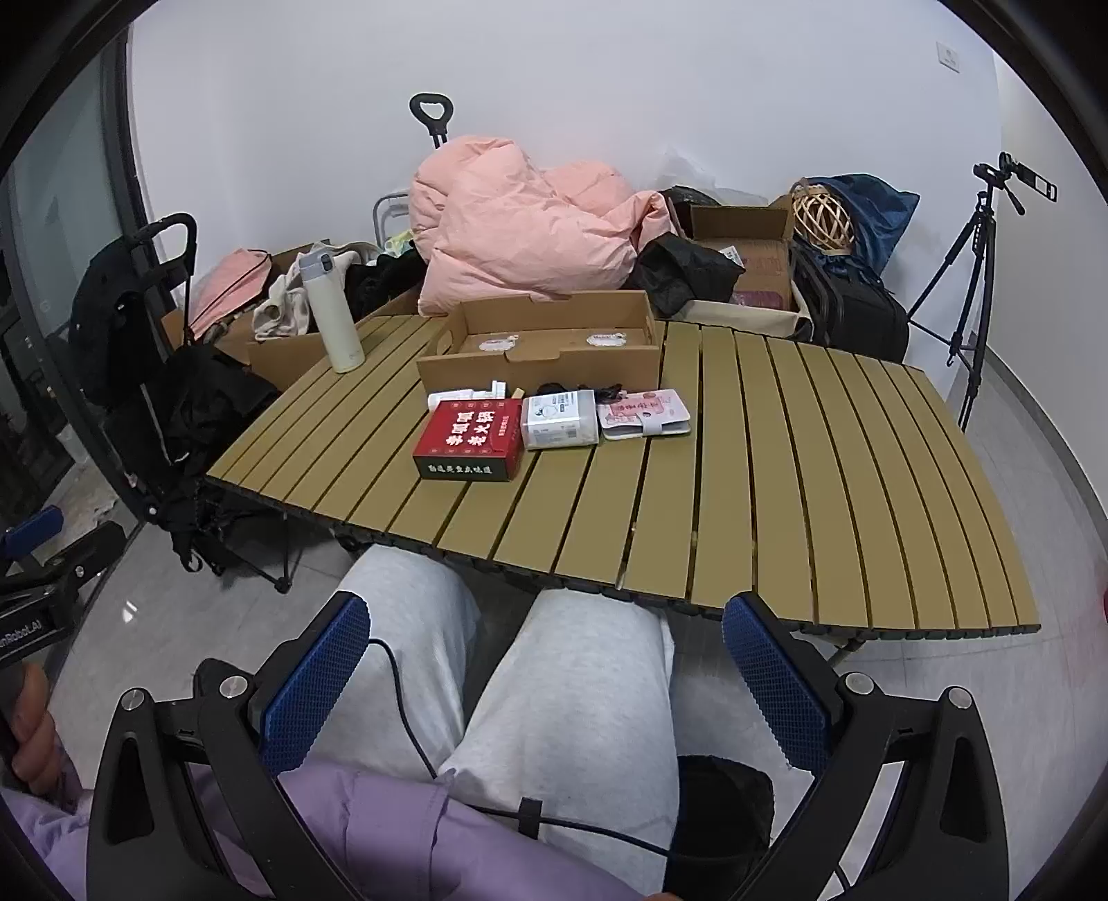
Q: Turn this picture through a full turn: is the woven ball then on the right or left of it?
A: Right.
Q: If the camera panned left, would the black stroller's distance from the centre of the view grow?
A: No.
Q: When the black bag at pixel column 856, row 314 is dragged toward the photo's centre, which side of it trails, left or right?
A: Right.
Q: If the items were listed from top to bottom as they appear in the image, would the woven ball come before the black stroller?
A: Yes.
